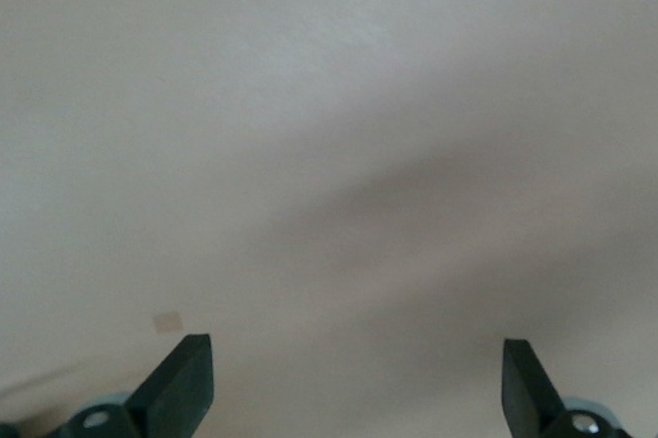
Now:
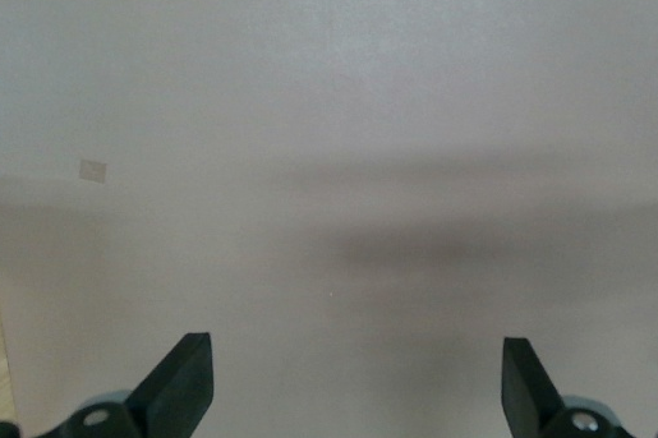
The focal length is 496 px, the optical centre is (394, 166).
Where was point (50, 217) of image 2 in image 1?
hidden
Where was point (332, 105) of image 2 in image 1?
[380, 174]
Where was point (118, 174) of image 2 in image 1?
[194, 316]
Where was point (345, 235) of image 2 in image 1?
[436, 292]
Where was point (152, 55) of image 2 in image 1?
[186, 191]
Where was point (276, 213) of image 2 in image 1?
[362, 297]
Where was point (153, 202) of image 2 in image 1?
[239, 330]
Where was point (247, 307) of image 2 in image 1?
[365, 394]
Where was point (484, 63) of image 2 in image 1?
[514, 79]
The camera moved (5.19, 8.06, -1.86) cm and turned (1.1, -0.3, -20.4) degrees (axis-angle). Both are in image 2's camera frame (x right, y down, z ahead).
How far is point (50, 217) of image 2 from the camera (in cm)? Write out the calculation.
In image 1: hidden, so can't triangulate
Depth ≈ 56.8 cm
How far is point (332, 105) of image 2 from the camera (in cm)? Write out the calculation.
In image 1: (380, 174)
Lens distortion: small
With the camera's turn undone = (380, 174) rotated by (-1.1, 0.3, 20.4) degrees = (379, 178)
Shift in y = 178 - 105 = 73 px
Pixels from centre = 178 - 166 = 12 px
Depth = (focal length × move down - pixels from centre × move ahead) / shift = (496 × 8.06 - 12 × (-1.86)) / 73 = (3997.76 - (-22.32)) / 73 = 4020.08 / 73 = 55.1 cm
